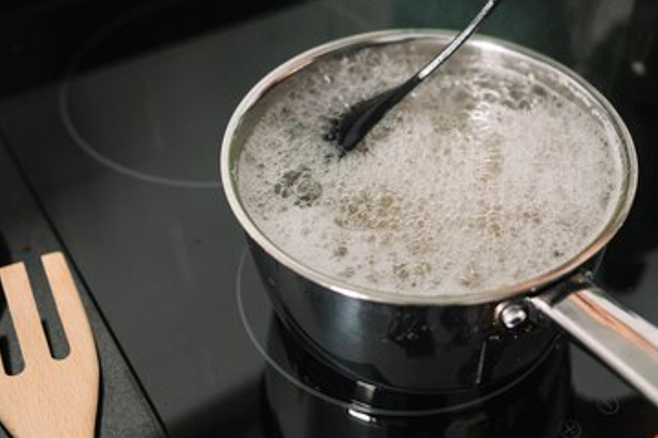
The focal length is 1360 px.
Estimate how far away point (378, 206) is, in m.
0.616
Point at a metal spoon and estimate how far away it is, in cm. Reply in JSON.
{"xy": [393, 96], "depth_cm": 63.5}
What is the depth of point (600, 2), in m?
0.887
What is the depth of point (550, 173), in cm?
63.2
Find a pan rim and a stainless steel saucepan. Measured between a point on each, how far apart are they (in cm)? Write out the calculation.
Pan rim: at (396, 295), depth: about 52.5 cm
Stainless steel saucepan: at (492, 312), depth: about 53.1 cm
Gap in the image plane: about 3.8 cm
Depth gap = 53.1 - 52.5 = 0.6 cm
Straight-line distance = sqrt(gap in the image plane^2 + depth gap^2) = sqrt(3.8^2 + 0.6^2) = 3.8 cm
